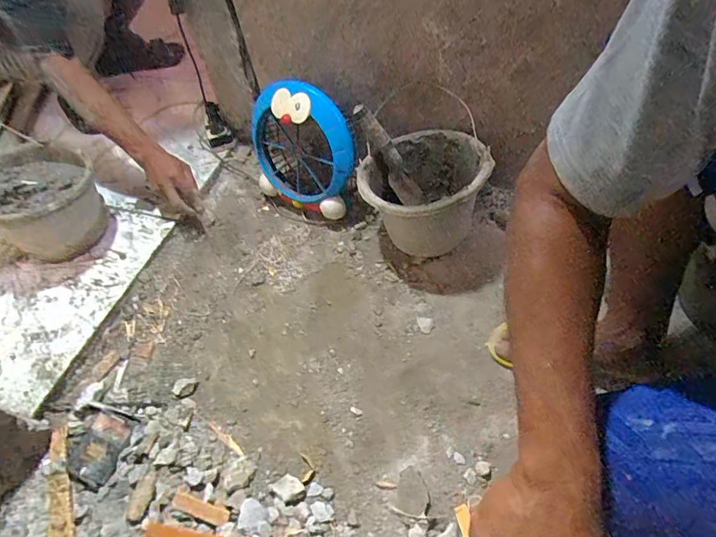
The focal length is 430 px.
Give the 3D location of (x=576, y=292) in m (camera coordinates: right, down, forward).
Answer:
(0.169, 0.019, 0.333)

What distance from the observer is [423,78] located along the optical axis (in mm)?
787

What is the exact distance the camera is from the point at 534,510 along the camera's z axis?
318 millimetres

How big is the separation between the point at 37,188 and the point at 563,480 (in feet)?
2.961

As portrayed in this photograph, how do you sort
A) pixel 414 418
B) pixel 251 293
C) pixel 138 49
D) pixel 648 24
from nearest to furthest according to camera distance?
pixel 648 24 < pixel 414 418 < pixel 251 293 < pixel 138 49

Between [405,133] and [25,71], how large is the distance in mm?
914

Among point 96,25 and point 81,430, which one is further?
point 96,25

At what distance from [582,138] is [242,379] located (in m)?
0.618

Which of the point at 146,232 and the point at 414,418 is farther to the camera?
the point at 146,232

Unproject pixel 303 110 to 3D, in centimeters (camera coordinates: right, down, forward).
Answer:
(-9.9, -28.5, 77.7)

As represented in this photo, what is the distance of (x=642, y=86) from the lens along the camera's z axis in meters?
0.255

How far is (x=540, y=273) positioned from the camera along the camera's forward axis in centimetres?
34.8

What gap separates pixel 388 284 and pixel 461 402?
25.0 centimetres

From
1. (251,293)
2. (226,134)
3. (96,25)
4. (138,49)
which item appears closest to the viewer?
(251,293)

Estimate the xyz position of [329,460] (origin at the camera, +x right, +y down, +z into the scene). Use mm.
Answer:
(-43, 283, 633)

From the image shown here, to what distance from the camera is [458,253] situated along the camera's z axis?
0.827 meters

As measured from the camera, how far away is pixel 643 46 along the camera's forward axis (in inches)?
9.85

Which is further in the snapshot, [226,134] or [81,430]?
[226,134]

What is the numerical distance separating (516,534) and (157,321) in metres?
0.686

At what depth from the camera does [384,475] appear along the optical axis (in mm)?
606

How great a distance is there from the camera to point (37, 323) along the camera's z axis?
769 millimetres

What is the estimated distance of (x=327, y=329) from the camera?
2.495 ft

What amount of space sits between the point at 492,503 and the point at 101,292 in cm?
75.6
